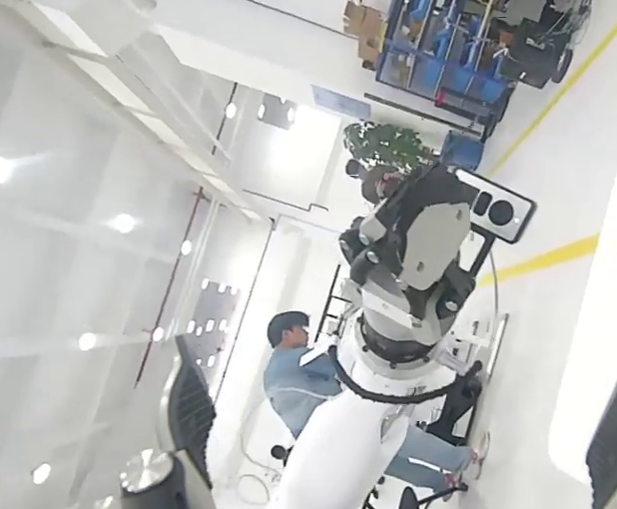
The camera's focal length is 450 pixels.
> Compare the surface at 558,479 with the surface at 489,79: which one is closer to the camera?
The surface at 558,479
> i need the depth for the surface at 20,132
16.8 feet
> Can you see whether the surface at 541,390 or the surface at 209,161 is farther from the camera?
The surface at 209,161
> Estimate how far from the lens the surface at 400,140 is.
19.1 feet
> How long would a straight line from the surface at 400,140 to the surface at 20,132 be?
13.0 feet
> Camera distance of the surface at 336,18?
16.9 feet
